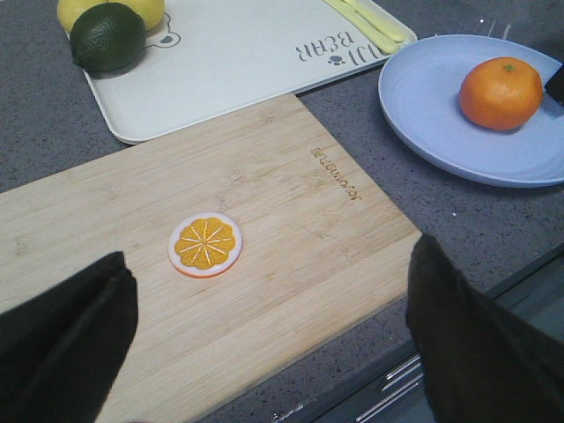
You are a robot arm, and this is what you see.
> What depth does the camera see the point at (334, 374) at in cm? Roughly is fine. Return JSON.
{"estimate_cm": 29}
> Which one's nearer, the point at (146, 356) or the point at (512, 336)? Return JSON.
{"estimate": "point at (512, 336)"}
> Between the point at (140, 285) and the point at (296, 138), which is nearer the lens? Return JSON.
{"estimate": "point at (140, 285)"}
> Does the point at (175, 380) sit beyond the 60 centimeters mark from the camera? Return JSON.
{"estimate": false}
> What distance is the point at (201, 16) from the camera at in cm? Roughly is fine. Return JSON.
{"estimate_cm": 58}
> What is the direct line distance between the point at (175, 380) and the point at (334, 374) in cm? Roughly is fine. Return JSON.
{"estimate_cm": 10}
